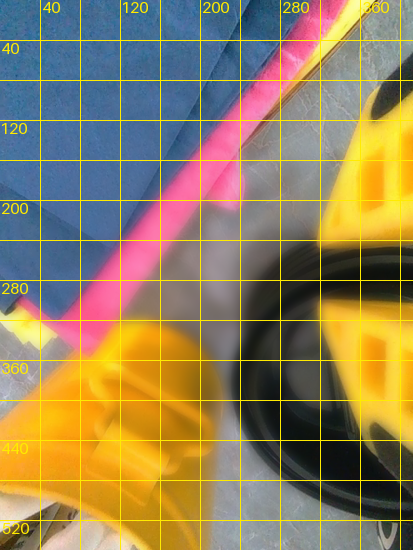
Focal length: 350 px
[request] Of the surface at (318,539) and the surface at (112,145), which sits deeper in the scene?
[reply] the surface at (318,539)
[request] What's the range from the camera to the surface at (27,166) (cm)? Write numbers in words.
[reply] eleven centimetres
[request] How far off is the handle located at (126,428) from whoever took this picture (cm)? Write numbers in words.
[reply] nine centimetres
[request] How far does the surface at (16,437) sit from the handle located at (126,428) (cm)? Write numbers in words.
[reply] three centimetres
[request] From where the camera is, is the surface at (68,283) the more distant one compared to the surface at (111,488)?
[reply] yep
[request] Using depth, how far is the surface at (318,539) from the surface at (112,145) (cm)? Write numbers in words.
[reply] twenty-four centimetres
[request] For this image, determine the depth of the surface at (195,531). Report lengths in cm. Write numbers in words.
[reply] nine centimetres
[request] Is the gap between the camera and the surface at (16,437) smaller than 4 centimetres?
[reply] nope
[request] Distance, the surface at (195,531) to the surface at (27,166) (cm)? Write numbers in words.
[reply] twelve centimetres
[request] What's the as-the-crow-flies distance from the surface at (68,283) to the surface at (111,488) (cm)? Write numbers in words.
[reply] six centimetres
